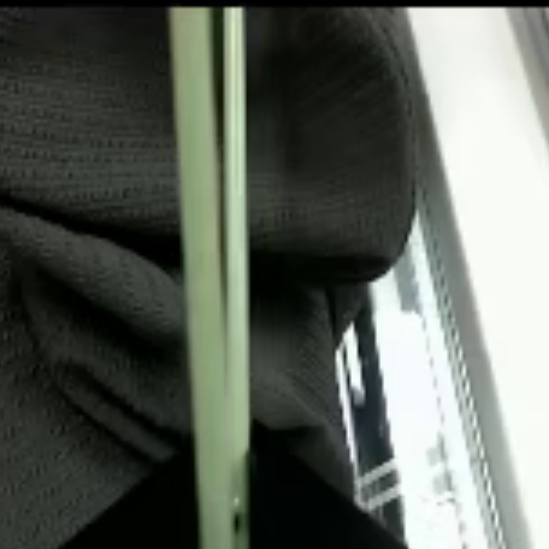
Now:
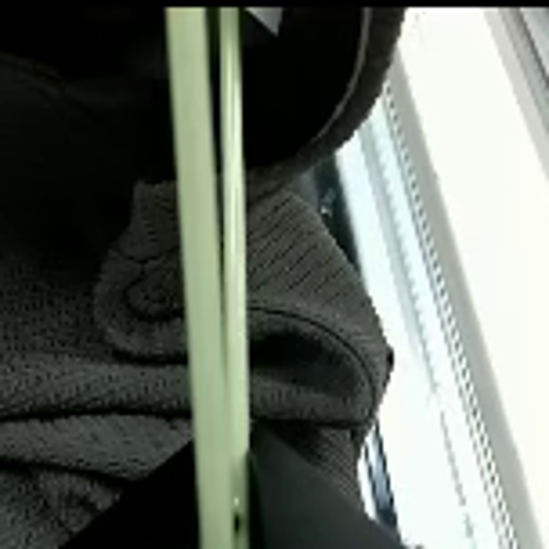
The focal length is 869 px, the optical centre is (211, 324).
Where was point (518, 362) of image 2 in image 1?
[497, 275]
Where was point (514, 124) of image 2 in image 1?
[513, 47]
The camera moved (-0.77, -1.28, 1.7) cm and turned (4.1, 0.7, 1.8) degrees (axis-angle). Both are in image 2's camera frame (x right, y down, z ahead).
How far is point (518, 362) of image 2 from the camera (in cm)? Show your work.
Same point in image 1: (497, 275)
Lens distortion: small
Without the rotation = (497, 275) rotated by (-4.1, -0.7, -1.8) degrees = (484, 329)
Parallax in x = 484 - 518 = -34 px
Pixels from centre = 484 - 211 = 273 px
Depth = (focal length * move right - pixels from centre * move ahead) / parallax = (869 * (-0.77) - 273 * 1.7) / (-34) = (-669.13 - 464.1) / (-34) = -1133.23 / (-34) = 33.3 cm
